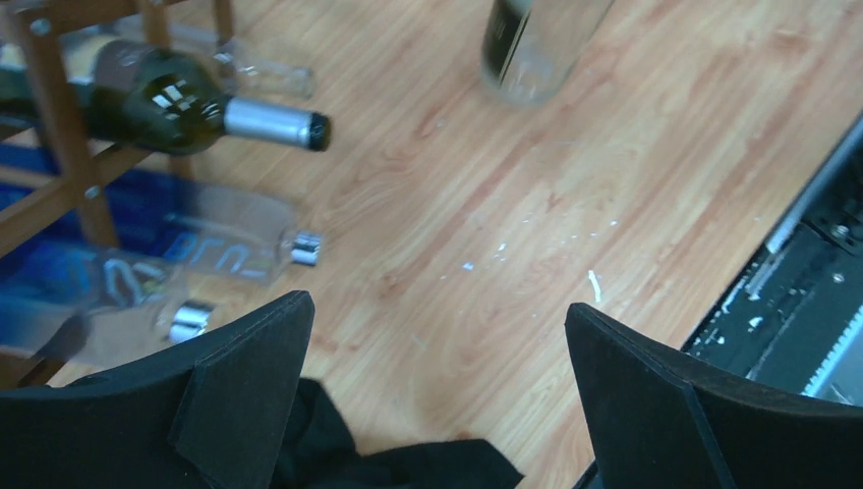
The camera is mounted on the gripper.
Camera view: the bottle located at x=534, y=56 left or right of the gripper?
Right.
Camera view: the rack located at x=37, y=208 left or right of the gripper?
Left.
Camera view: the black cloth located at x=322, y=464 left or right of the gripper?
Left.
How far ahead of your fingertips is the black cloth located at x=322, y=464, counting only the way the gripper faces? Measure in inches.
Approx. 0.9in.
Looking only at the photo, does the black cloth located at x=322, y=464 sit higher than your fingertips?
No.
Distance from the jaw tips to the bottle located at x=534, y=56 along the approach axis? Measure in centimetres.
30.0cm ahead.
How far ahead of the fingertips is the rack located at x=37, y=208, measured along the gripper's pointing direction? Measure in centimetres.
10.6cm or so.
